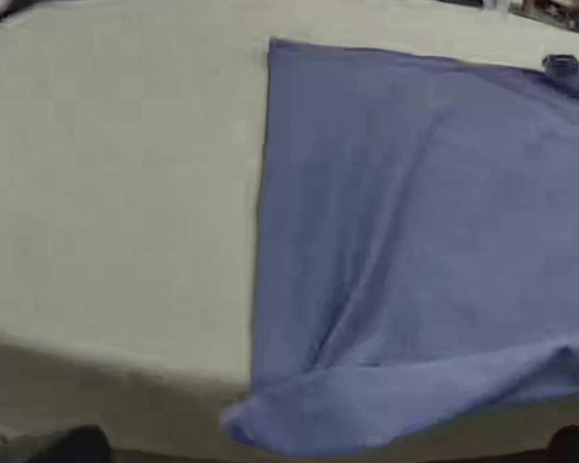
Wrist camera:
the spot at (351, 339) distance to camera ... 19.4 cm
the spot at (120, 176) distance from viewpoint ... 27.8 cm
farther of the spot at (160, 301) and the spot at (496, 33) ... the spot at (496, 33)
